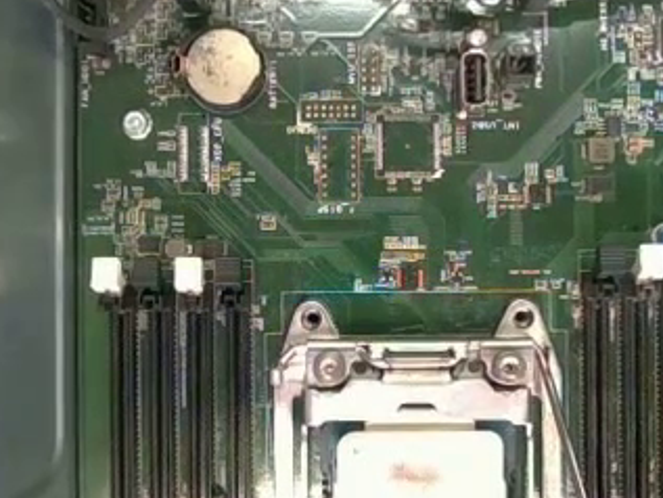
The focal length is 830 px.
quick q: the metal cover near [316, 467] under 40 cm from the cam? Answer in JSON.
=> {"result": true}
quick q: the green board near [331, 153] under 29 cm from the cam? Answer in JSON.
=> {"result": true}
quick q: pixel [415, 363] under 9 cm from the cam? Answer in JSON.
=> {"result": false}
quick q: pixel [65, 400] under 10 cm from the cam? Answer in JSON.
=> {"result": false}
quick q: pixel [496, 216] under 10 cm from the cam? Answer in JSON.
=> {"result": false}
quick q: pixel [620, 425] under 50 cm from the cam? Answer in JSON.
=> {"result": true}
